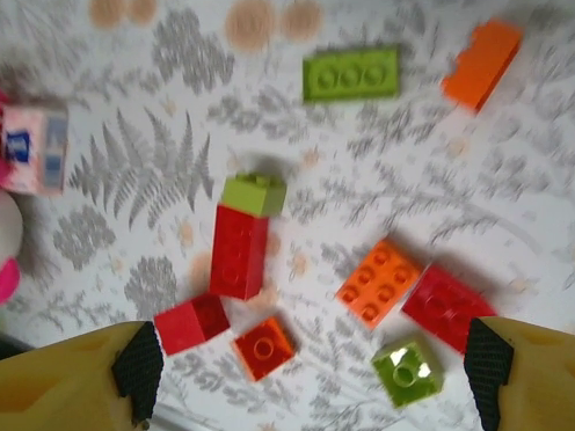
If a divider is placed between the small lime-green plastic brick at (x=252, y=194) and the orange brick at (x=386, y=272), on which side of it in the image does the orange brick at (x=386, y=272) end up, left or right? right
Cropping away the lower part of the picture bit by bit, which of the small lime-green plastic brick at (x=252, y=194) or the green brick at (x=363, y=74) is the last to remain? the green brick
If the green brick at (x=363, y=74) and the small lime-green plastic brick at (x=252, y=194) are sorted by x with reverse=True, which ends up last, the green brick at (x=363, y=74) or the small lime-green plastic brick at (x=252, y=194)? the small lime-green plastic brick
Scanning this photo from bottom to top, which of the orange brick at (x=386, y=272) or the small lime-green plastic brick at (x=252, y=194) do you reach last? the small lime-green plastic brick
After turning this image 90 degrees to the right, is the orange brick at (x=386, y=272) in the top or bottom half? bottom
